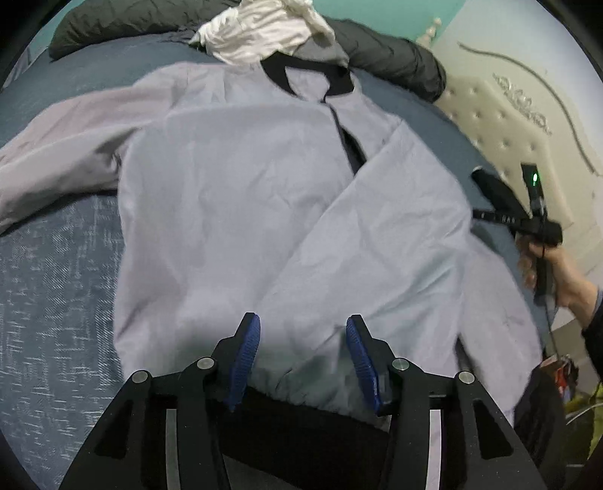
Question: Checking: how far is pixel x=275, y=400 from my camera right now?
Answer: 11.0 cm

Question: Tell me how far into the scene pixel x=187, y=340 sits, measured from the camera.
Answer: 11.0 cm

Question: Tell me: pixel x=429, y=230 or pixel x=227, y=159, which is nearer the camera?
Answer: pixel x=227, y=159

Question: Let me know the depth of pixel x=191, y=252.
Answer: 13.3 cm

